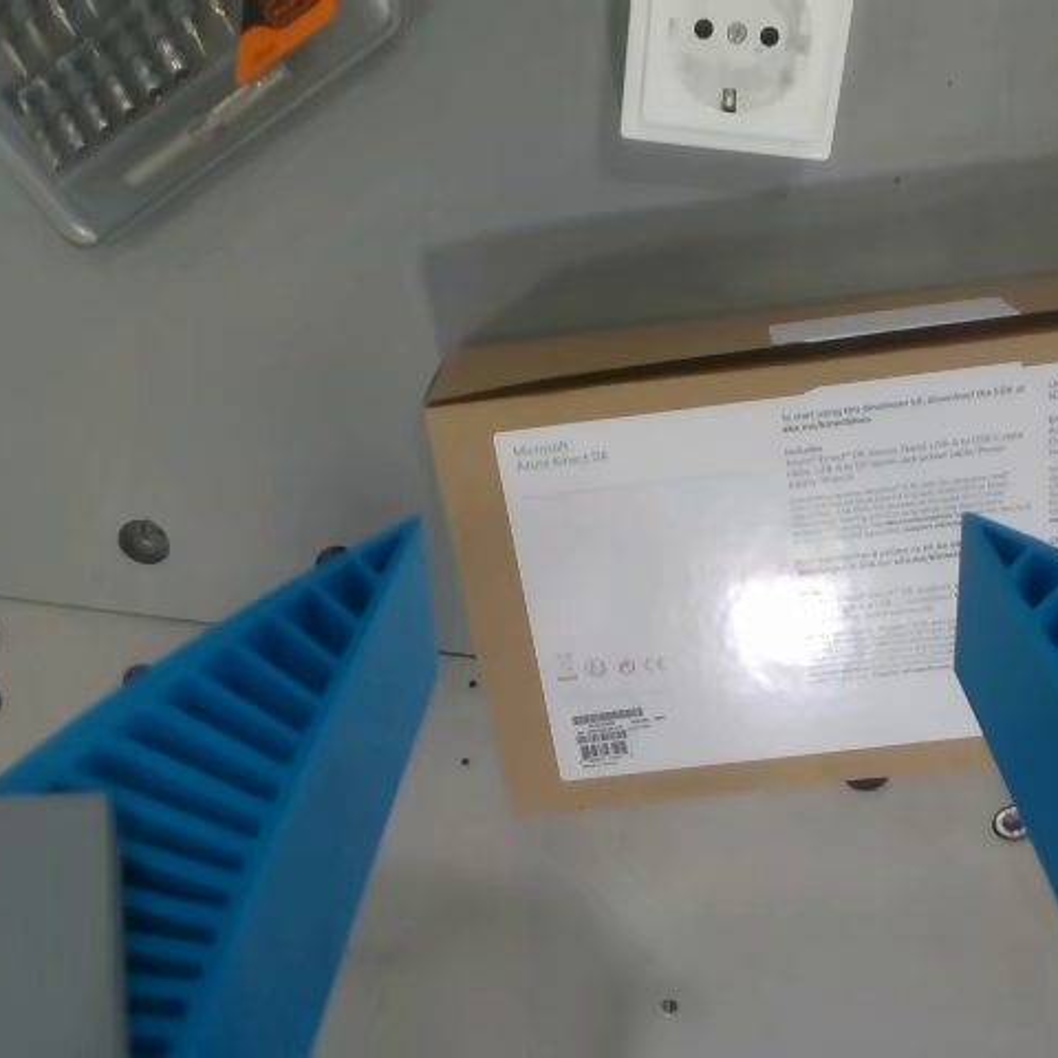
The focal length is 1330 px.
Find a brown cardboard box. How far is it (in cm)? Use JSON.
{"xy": [902, 552], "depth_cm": 42.2}
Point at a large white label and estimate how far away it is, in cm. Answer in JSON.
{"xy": [858, 563], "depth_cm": 42.4}
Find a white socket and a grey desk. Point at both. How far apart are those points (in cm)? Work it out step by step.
White socket: at (737, 73), depth ~ 38.7 cm
Grey desk: at (241, 373), depth ~ 46.1 cm
Offset in the image plane ~ 18.5 cm
Depth offset = 46.1 - 38.7 = 7.4 cm
Total distance = sqrt(offset in the image plane**2 + depth offset**2) = sqrt(18.5**2 + 7.4**2) = 19.9 cm
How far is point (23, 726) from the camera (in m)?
0.52
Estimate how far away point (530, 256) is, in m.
0.44
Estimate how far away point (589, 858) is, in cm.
55.0
